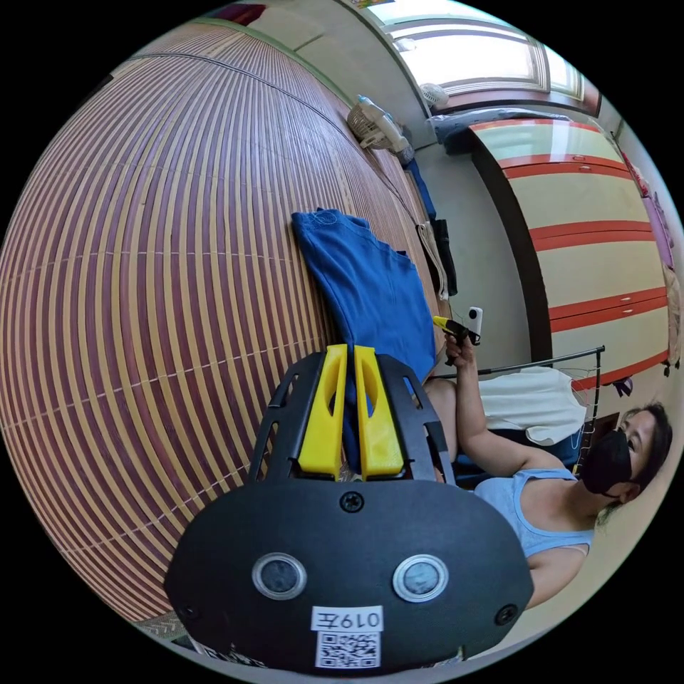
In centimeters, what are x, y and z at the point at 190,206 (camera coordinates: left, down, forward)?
(14.1, -12.9, 11.9)

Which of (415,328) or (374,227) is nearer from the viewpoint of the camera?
(374,227)

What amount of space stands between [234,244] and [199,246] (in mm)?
37

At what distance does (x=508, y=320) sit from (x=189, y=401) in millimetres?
2412

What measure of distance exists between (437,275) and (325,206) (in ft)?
3.508

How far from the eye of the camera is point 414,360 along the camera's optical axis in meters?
0.579

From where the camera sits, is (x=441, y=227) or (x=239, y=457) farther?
(x=441, y=227)

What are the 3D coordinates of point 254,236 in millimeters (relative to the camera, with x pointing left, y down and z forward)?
(97, -119, 179)

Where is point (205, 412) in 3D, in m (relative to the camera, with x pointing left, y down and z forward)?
(0.113, 0.051, 0.133)

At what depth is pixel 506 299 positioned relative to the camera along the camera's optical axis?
1634 mm

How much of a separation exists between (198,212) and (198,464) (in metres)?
0.217

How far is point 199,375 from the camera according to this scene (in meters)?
0.133

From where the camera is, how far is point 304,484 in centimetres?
5.1

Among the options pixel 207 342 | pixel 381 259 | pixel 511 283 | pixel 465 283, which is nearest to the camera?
pixel 207 342

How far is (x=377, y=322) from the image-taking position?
1.238 ft

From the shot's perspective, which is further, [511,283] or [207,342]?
[511,283]

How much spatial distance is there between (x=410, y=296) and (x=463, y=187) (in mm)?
2120

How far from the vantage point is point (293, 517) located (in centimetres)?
4.2

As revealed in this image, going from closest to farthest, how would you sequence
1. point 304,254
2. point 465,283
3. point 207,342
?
1. point 207,342
2. point 304,254
3. point 465,283

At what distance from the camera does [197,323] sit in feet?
0.442

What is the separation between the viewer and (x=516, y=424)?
34.43 inches

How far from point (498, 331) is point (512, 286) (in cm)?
50.1

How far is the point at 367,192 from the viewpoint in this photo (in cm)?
49.0
